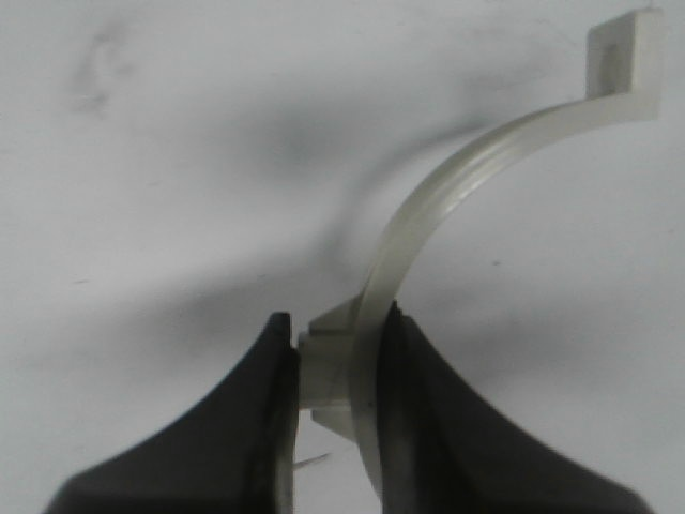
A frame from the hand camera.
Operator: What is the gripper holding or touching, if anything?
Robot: It seems to be holding a pale, curved piece with a small block at its upper end.
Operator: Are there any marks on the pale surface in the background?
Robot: Yes, some dark marks.
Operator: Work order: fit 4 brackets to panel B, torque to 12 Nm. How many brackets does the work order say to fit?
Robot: 4 brackets
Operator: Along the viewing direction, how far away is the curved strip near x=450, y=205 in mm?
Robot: Approximately 121 mm.
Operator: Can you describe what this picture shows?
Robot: A pale, curved plastic-looking piece is seen close up between dark gripper fingers, above a whitish surface with smudges and marks.
